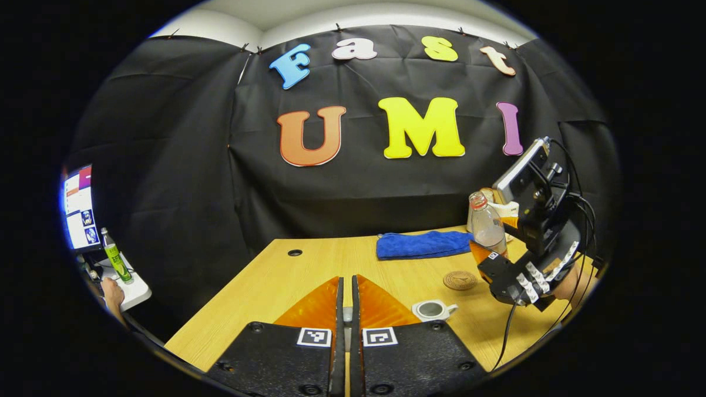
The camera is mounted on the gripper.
Prompt: the depth at the surface at [283, 261]?
Response: About 541 mm

Prompt: Say the depth of the surface at [493, 182].
Response: About 661 mm

Prompt: distance the surface at [199, 251] and the surface at [283, 261]
Response: About 399 mm

Prompt: So how far away from us is the surface at [323, 244] in this picture?
Response: About 685 mm

Prompt: Estimate the camera's range to the surface at [244, 265].
Response: About 742 mm

Prompt: camera distance: the surface at [221, 130] less than the surface at [199, 251]? True or false?
Response: False

